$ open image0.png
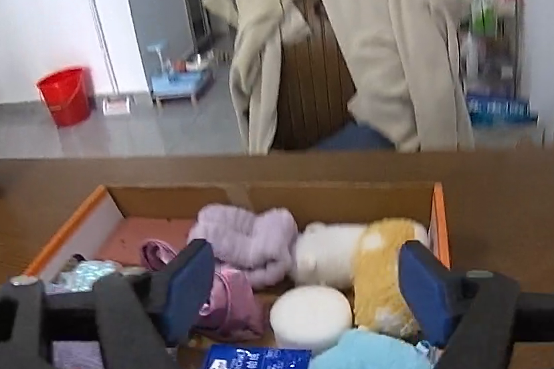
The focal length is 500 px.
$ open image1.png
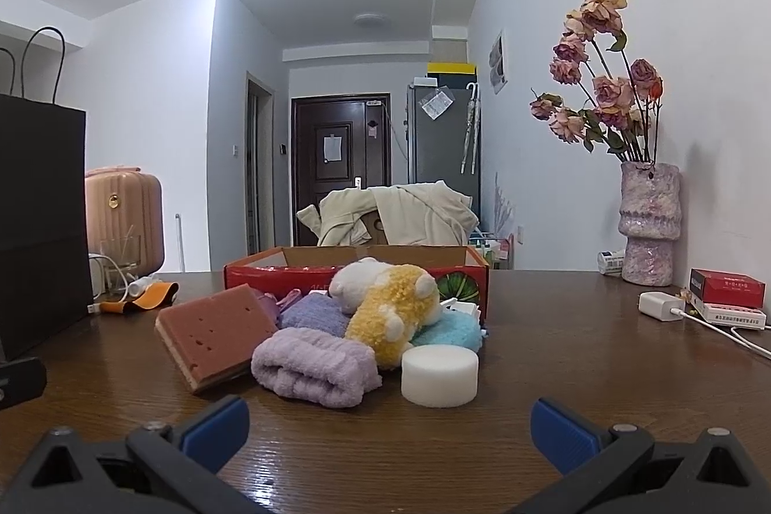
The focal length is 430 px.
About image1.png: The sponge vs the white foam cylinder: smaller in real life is the white foam cylinder.
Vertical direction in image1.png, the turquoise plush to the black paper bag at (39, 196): up.
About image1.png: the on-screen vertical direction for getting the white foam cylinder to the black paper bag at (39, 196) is up
